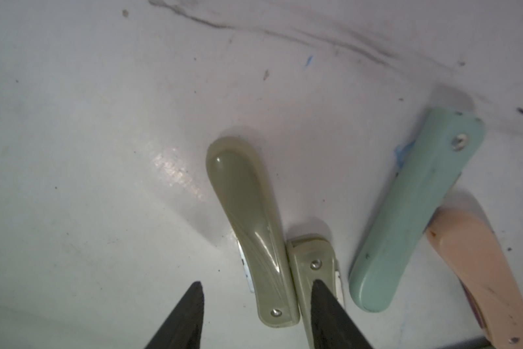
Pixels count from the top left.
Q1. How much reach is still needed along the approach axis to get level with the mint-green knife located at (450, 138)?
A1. About 1.9 cm, forward only.

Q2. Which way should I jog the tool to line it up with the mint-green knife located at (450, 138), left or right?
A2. Right, no doubt.

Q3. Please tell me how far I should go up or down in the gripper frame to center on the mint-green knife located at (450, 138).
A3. You'd move 5.8 cm up.

